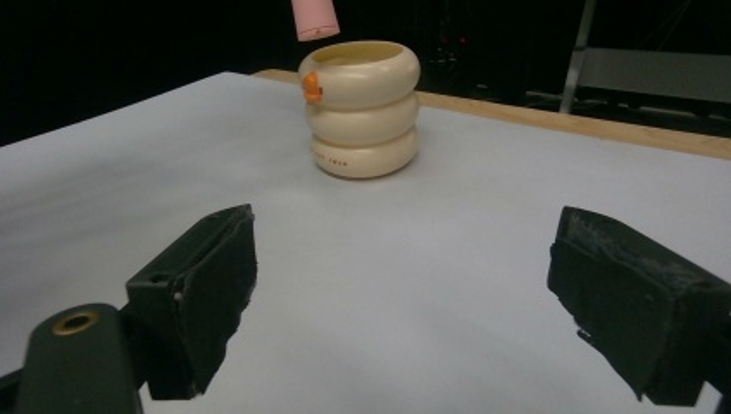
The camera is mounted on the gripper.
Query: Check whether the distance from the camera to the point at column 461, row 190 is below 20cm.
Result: No.
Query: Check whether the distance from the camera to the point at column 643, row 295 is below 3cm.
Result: No.
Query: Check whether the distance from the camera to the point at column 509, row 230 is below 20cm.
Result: No.
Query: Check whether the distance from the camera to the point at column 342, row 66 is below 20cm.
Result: No.
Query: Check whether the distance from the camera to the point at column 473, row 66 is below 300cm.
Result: Yes.
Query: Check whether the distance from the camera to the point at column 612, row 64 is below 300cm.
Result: Yes.
